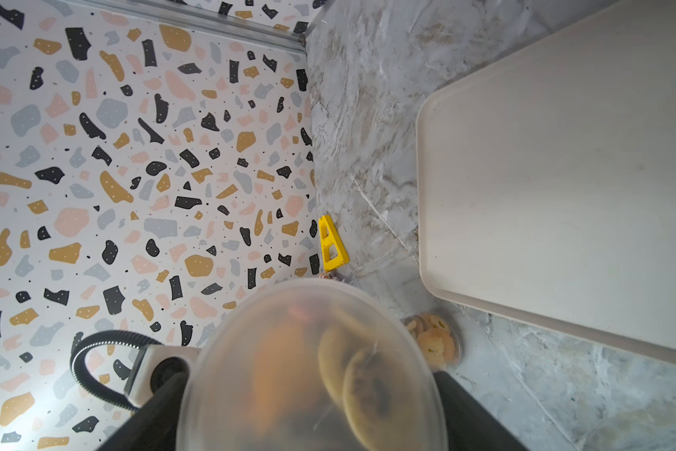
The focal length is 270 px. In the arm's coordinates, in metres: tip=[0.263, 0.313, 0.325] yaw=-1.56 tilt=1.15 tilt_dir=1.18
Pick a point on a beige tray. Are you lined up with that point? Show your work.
Beige tray: pixel (557, 140)
Spot straight below the gripper: (630, 284)
Gap right in the image ≈ -0.055 m
Gap up in the image ≈ 0.122 m
Image right, in the arm's axes = (cos(yaw), sin(yaw)) = (cos(-1.56), sin(-1.56)) = (0.011, -1.000)
Image up, in the arm's axes = (-sin(yaw), cos(yaw)) = (1.000, 0.011)
Move = gap right × image right + gap up × image up = -0.055 × (0.011, -1.000) + 0.122 × (1.000, 0.011) = (0.121, 0.056) m
Goal = tip + move = (0.263, 0.313) + (0.121, 0.056) = (0.384, 0.369) m
Length of the move = √(0.121² + 0.056²) = 0.133 m
Lined up (within 0.02 m)? 0.133 ≥ 0.02, so no
